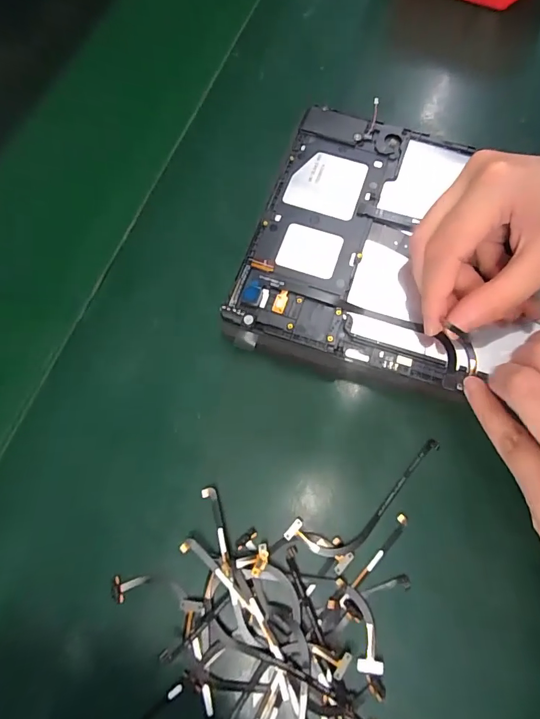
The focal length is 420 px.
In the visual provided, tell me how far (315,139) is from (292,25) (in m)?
0.139

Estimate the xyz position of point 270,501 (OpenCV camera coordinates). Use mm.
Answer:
(4, 68, 229)

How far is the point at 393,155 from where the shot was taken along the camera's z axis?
0.231 meters

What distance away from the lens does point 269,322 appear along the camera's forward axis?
8.67 inches

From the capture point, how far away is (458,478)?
217mm

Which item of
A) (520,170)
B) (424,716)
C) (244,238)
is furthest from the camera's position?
(244,238)

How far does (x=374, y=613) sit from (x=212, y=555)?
0.267 feet

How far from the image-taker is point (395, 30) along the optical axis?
0.286 metres

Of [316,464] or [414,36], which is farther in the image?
[414,36]

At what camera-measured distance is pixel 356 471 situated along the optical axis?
0.228 metres

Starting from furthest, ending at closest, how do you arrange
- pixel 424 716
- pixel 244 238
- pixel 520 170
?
pixel 244 238, pixel 424 716, pixel 520 170

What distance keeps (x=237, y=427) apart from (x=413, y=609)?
0.399 ft

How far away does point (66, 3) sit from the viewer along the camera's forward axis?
81.9 cm

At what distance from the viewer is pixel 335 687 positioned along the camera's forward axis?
20.8cm

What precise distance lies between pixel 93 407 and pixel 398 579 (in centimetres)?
18.2

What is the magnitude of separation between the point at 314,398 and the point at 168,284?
11.6 centimetres

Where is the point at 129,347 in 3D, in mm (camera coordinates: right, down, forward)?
(-77, -12, 263)

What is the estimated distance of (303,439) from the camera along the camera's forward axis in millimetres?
236

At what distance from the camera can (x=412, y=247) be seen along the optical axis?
0.203 meters

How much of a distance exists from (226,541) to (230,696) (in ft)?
0.198

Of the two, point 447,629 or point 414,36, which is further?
point 414,36

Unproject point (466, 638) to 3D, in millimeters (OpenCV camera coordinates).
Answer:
(95, 126, 205)
